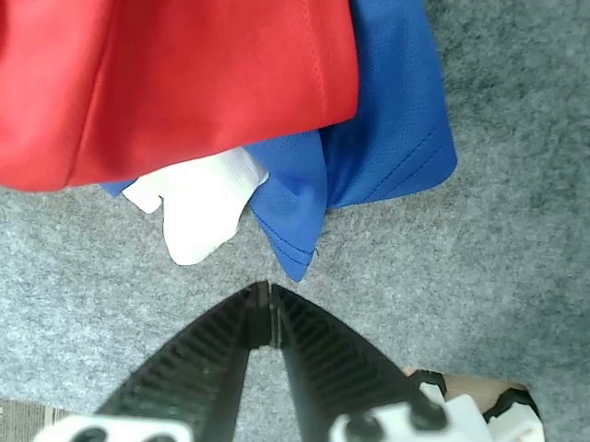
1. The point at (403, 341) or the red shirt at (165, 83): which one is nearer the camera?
the red shirt at (165, 83)
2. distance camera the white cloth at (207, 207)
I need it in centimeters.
around 17.2 centimetres
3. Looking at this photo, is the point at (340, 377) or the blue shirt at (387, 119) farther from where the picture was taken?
the blue shirt at (387, 119)
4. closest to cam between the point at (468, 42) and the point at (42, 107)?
the point at (42, 107)
